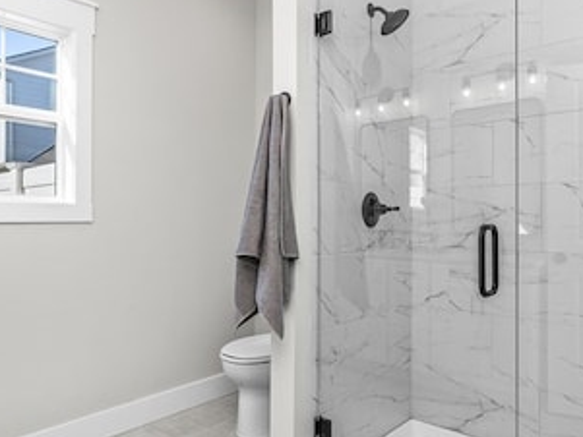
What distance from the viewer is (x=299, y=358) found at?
193 centimetres

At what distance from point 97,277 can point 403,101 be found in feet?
5.51

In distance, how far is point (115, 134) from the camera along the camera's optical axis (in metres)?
2.52

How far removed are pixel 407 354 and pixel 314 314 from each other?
74 centimetres

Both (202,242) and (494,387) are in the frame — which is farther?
(202,242)

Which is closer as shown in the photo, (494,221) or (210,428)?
(494,221)

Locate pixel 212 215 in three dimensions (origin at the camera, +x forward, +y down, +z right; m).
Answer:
(3.05, -0.02, -0.50)

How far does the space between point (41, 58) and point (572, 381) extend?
275 centimetres

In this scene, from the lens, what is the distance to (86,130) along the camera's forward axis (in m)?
2.38

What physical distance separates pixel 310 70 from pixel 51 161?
138cm

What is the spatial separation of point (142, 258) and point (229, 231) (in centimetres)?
66

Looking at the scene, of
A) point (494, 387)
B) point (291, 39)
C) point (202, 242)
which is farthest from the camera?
point (202, 242)

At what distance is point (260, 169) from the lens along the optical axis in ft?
6.39

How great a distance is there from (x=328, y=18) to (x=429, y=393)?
5.77 ft

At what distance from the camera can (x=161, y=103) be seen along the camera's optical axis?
2732mm

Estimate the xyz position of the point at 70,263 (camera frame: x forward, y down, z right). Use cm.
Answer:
(234, 21, -106)

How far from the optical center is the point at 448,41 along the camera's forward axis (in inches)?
88.4

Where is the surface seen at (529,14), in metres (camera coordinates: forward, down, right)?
(1.91, -0.76, 0.86)

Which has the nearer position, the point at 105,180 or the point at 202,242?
the point at 105,180

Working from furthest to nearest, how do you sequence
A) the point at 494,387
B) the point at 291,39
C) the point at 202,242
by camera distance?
the point at 202,242, the point at 494,387, the point at 291,39

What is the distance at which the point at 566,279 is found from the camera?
2070mm

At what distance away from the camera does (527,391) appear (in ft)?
7.06

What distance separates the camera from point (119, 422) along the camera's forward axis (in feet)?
8.21
